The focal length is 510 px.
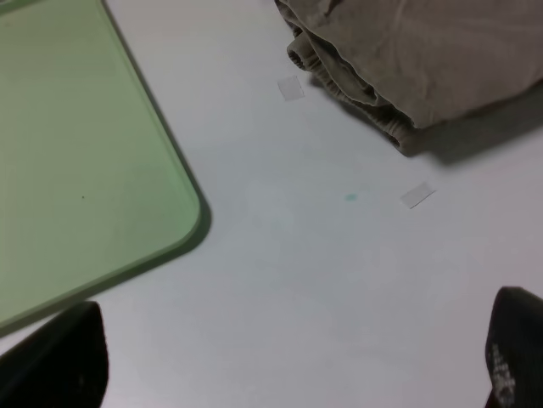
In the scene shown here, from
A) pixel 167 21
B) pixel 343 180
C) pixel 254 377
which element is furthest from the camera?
pixel 167 21

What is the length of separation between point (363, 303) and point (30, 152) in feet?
1.033

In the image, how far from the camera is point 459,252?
37.4 cm

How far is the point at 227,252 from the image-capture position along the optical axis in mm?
391

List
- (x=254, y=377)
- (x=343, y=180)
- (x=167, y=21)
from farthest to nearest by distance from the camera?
(x=167, y=21)
(x=343, y=180)
(x=254, y=377)

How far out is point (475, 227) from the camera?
38.4cm

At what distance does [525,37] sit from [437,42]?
0.071 meters

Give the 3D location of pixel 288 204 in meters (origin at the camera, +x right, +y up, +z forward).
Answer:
(0.014, -0.002, 0.410)

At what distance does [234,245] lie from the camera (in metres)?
0.394

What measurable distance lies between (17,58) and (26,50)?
0.013 m

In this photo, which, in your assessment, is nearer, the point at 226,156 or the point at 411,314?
the point at 411,314

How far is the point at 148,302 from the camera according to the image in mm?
373

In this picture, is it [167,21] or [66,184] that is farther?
[167,21]

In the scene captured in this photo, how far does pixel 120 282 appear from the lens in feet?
1.257

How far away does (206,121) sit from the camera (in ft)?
1.530

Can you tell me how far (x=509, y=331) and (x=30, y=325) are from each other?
356 mm

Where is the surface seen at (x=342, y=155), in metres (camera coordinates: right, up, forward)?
(0.060, 0.039, 0.431)

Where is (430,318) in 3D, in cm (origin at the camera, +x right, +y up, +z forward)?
(10.8, -7.8, 35.0)

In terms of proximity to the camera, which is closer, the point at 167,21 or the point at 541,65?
the point at 541,65

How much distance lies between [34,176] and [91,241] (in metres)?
0.091

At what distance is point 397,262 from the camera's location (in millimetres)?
375

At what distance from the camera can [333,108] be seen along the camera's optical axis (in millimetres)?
460

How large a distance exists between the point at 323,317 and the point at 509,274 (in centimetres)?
13.3
